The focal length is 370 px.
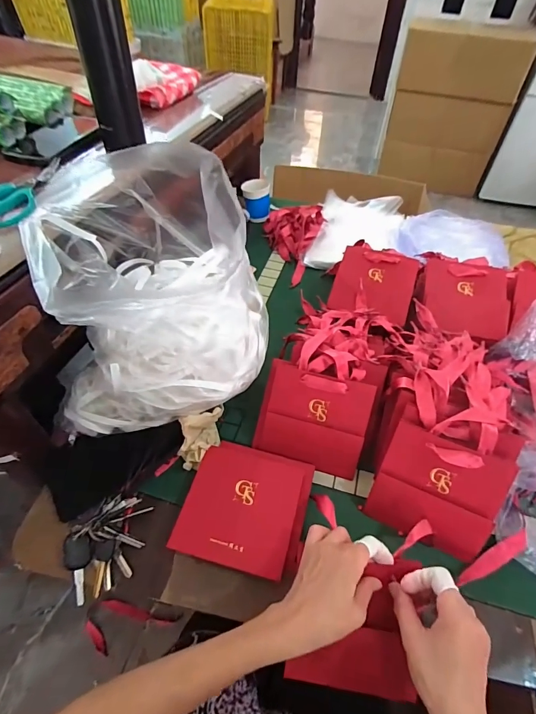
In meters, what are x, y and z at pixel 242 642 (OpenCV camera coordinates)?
(-0.023, 0.263, 0.326)

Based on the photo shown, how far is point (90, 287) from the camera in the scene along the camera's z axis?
41.8 centimetres

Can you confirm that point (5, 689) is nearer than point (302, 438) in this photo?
No

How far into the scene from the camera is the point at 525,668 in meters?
0.374

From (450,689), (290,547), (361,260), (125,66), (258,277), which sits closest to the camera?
(450,689)

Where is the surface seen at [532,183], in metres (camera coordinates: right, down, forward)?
(1.410, -0.921, 1.986)

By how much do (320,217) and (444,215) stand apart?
11.18 inches

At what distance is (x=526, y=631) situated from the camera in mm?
395

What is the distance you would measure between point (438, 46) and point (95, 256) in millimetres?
2138

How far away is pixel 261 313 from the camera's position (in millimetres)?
528

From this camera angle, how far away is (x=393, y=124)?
202.4cm

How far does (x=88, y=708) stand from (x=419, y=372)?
470mm

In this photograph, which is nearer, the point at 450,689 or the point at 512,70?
the point at 450,689

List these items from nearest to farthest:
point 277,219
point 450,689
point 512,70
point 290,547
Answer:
1. point 450,689
2. point 290,547
3. point 277,219
4. point 512,70

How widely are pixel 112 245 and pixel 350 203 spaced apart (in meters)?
0.661

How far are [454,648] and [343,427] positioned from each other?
0.846ft

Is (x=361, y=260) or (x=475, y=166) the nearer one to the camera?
(x=361, y=260)

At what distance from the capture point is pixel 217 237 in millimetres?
448

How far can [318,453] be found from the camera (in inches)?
20.47

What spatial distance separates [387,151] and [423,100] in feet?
0.876

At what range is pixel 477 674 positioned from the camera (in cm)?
30.3

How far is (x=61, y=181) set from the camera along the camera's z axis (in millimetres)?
502

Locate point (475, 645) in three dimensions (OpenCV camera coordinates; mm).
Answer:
(184, 257, 313)
